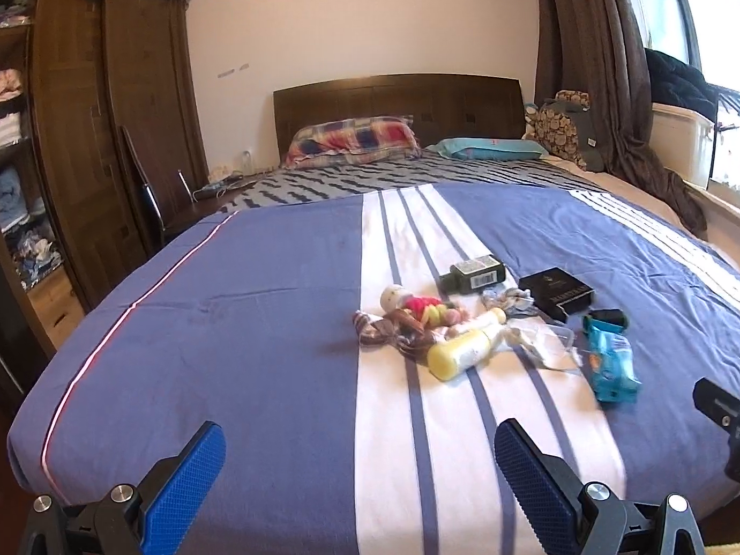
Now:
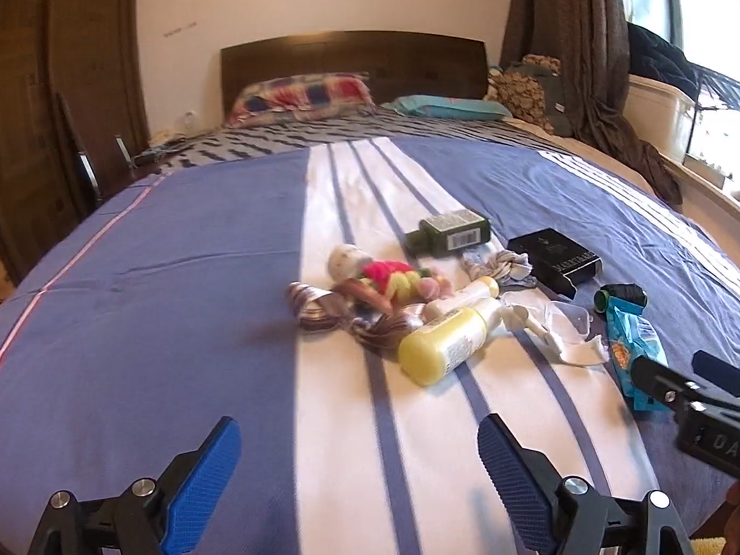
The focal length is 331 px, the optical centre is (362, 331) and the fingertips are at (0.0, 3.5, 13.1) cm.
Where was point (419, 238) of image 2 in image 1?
[449, 279]
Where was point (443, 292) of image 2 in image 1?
[462, 319]
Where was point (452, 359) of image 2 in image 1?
[463, 363]
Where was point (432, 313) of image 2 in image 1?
[452, 333]
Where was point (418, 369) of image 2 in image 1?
[439, 369]
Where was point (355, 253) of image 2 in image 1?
[400, 291]
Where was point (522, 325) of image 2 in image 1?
[517, 341]
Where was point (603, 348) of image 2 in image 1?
[577, 357]
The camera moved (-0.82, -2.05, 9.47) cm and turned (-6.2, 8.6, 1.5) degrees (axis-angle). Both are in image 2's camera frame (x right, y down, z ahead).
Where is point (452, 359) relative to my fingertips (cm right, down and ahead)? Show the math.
Same point in image 1: (463, 363)
Lens distortion: small
Without the rotation = (463, 363) rotated by (6.2, -8.6, -1.5) degrees = (411, 325)
Disparity in x = 411 - 452 = -41 px
Pixels from centre = 411 - 362 = 49 px
Depth = (focal length · move right - pixels from centre · move ahead) / disparity = (331 · (-0.82) - 49 · 9.47) / (-41) = (-271.42 - 464.03) / (-41) = -735.45 / (-41) = 17.9 cm
Right of the camera ≈ 5.0 cm
Down from the camera ≈ 1.6 cm
From the fingertips = (right, down, depth) - fingertips = (5.0, 1.6, 17.9) - (0.0, 3.5, 13.1) = (5.0, -1.9, 4.8) cm
Between the fingers? no
